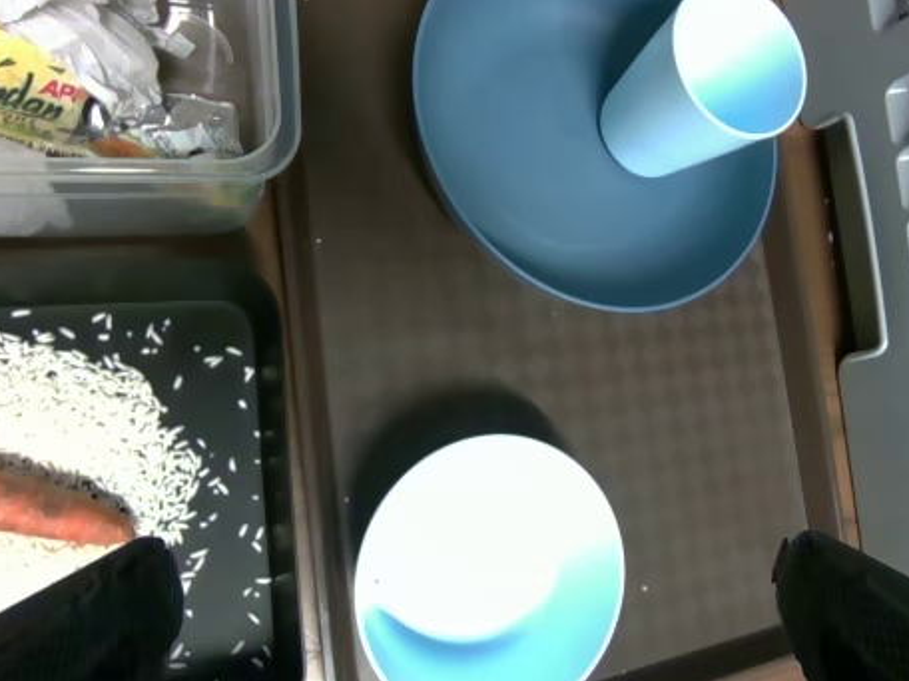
Calculate the gripper-frame translation, excluding approach, that aligns the gripper with the light blue cup at pixel [664, 98]. Use inches. -> right: 3.5 inches; up: 1.7 inches
how much left or right till im lined up with the blue plate at pixel [624, 241]
Use inches. -> right: 3.3 inches
Moving forward 6 inches along where it's aimed, does the hand stay short of the light blue cup at pixel [664, 98]? -> yes
Report the depth value at the blue plate at pixel [624, 241]. Use inches. -> 14.1 inches
